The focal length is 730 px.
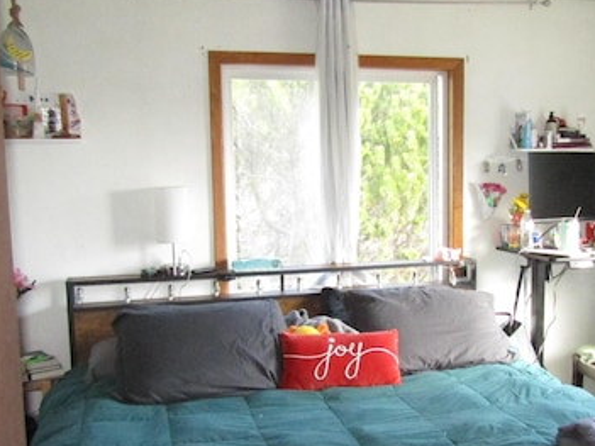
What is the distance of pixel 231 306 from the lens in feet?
10.8

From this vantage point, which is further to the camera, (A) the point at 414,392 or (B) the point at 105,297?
(B) the point at 105,297

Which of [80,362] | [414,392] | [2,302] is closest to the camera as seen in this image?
[2,302]

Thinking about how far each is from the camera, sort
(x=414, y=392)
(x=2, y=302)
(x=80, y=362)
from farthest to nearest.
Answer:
1. (x=80, y=362)
2. (x=414, y=392)
3. (x=2, y=302)

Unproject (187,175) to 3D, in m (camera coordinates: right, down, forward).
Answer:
(-0.56, -0.24, 3.84)

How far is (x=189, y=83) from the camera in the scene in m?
3.82

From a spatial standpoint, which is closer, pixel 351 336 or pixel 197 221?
pixel 351 336

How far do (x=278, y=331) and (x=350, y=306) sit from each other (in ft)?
1.54

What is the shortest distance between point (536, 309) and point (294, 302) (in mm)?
1345

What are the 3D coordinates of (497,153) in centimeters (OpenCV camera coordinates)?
(115, -40, 415)

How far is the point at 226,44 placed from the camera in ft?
12.6

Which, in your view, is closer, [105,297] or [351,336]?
[351,336]

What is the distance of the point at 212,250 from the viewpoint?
389 cm

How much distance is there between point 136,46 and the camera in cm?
375

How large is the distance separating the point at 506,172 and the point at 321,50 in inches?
50.3

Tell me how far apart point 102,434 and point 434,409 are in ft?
3.99

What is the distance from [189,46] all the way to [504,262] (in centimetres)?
211

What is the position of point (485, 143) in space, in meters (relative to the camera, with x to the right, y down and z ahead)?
(1.08, -0.46, 4.14)

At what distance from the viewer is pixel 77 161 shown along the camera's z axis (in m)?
3.72

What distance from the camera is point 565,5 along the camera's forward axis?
4.20 metres

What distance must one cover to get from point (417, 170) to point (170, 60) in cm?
147

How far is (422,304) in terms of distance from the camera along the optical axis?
137 inches

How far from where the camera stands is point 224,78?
392 cm
